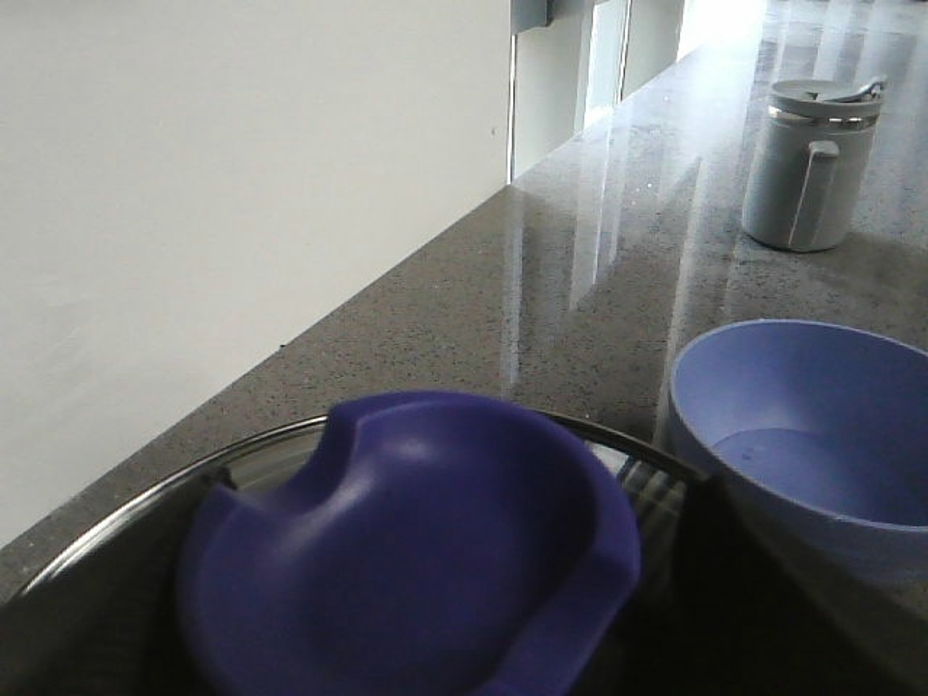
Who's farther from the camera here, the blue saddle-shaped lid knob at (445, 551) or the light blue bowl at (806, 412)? light blue bowl
